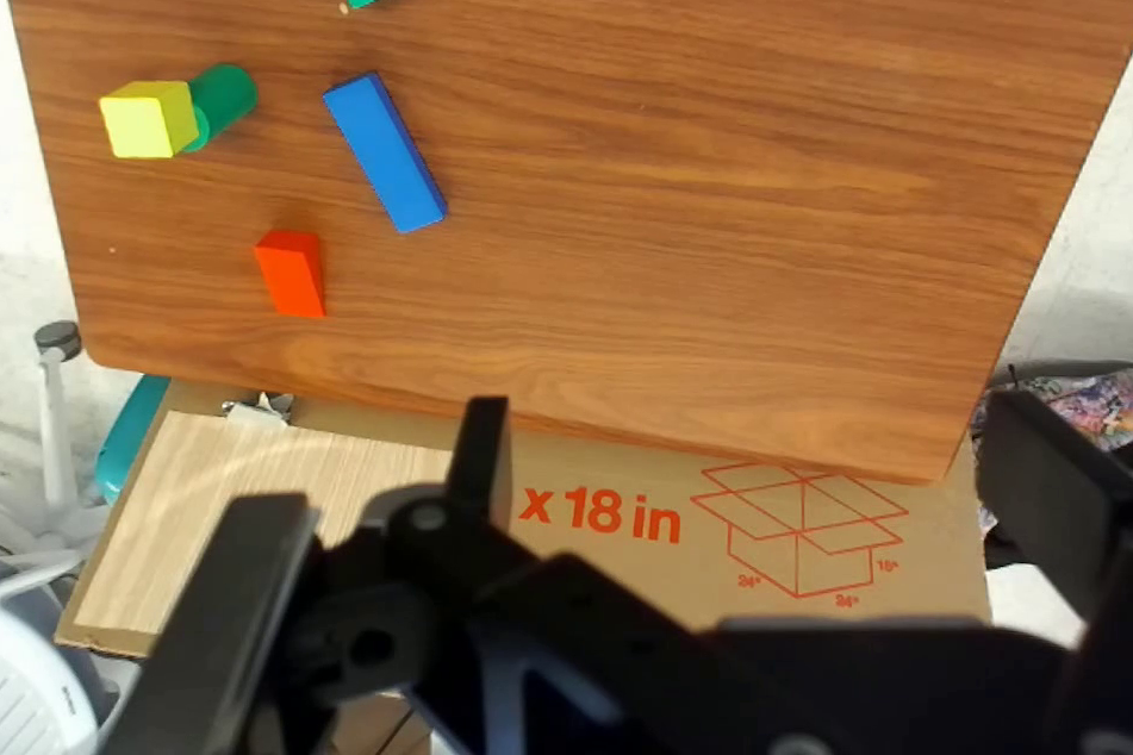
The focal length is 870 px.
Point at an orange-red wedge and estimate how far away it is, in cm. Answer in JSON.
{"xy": [293, 273], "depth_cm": 54.2}
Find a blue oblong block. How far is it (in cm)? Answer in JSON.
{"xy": [386, 153], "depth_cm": 49.3}
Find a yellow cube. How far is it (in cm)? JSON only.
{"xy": [149, 120], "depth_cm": 42.2}
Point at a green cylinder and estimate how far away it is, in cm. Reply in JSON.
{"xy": [225, 99], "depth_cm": 46.8}
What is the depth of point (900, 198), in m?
0.489
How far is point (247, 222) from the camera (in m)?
0.541
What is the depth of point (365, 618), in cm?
11.1
